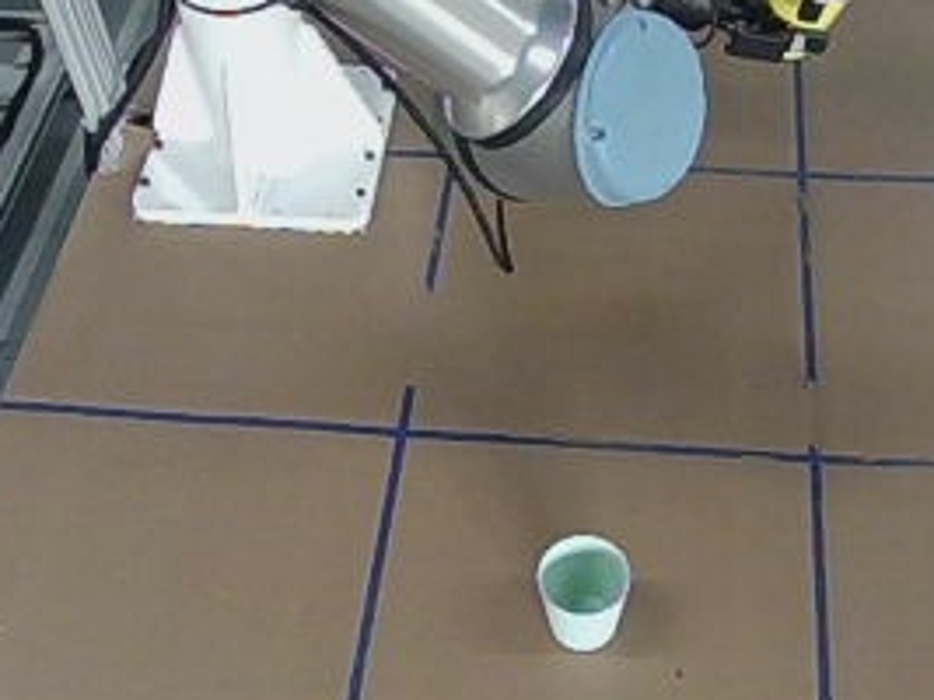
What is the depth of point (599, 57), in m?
0.768
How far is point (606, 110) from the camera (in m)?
0.777
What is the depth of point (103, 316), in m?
1.340
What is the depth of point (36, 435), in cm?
125.0
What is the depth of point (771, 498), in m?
1.211
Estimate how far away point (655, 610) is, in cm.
114.2
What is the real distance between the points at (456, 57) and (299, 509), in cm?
55.7
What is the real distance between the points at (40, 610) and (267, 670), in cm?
21.7
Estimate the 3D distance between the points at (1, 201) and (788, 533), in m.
1.951
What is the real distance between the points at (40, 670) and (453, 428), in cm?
42.9
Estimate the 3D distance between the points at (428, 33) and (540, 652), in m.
0.555
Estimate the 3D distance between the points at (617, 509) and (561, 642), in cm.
15.2
